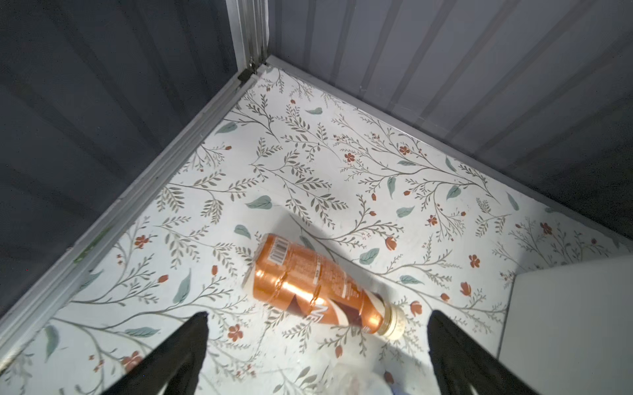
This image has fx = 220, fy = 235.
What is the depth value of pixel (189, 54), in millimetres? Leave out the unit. 306
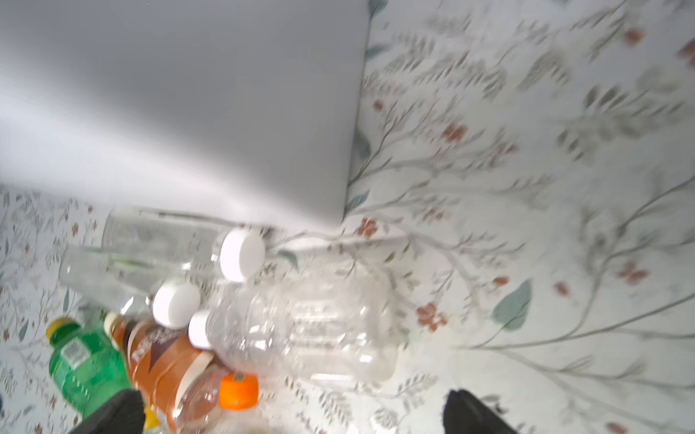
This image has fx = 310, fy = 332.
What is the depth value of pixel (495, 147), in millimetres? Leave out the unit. 240
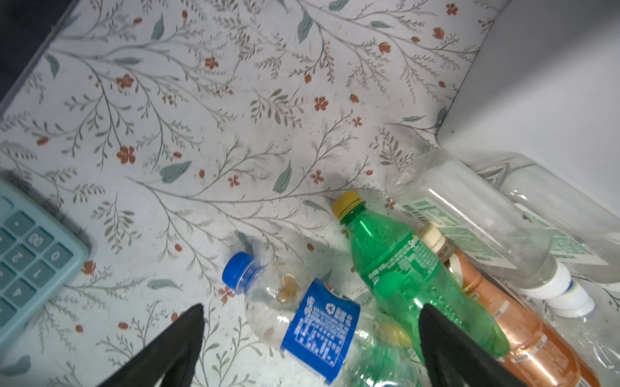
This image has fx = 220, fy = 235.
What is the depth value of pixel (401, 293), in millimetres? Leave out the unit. 162
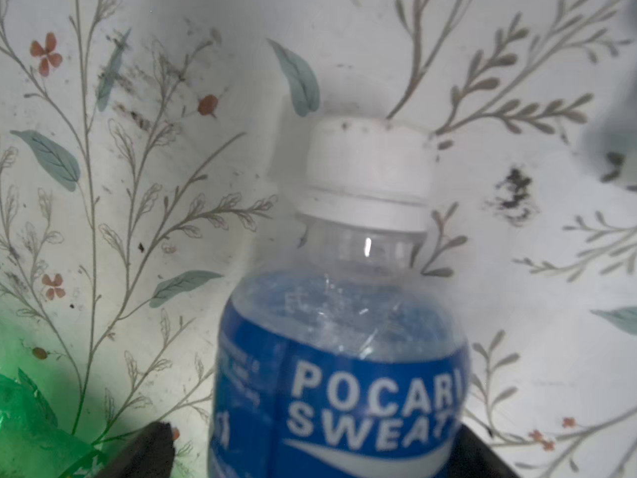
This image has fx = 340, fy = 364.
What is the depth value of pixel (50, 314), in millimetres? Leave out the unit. 144
